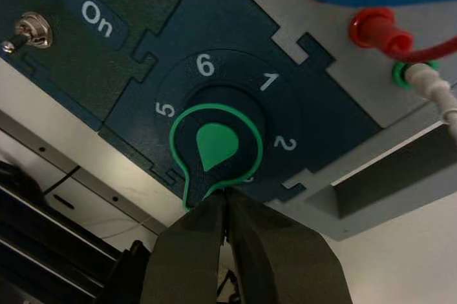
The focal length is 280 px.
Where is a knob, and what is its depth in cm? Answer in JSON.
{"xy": [216, 149], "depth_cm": 11.7}
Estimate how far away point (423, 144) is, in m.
0.134
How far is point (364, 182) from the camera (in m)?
0.151
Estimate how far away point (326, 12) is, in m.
0.099
